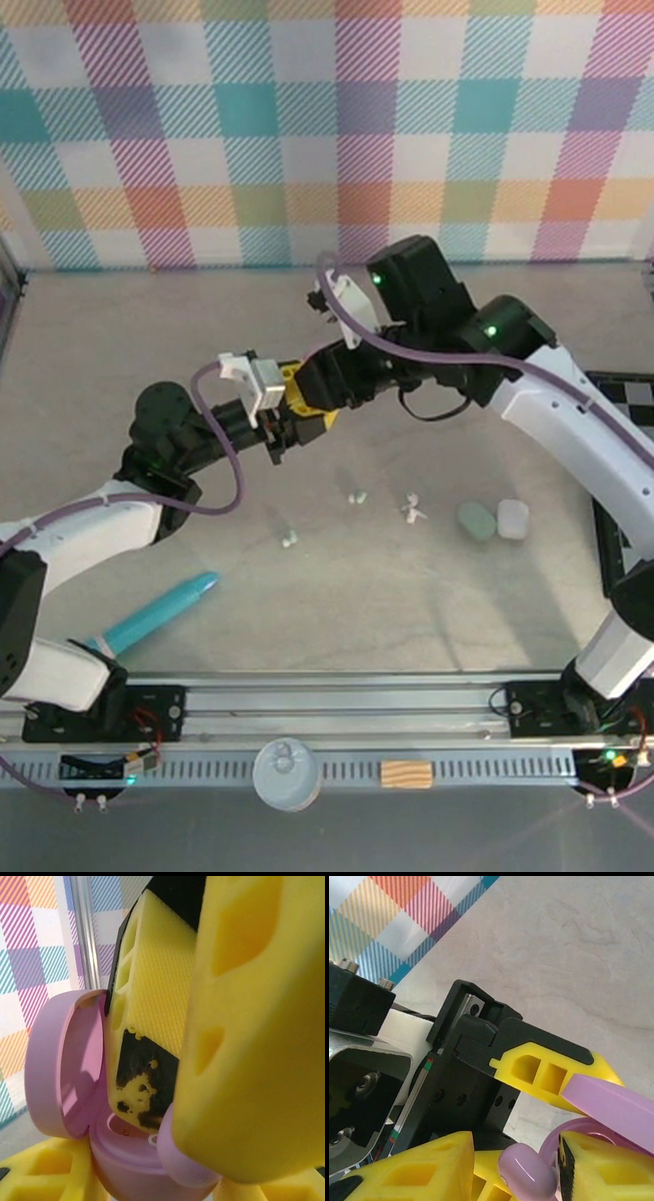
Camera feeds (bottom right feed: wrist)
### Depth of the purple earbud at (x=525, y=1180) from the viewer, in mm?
around 84 millimetres

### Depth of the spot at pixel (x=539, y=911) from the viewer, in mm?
around 520 millimetres

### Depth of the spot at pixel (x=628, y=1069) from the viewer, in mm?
around 359 millimetres

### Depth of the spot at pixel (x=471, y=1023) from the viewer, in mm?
around 126 millimetres

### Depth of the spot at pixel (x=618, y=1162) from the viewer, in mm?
around 67 millimetres

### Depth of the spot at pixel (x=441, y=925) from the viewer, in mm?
around 671 millimetres

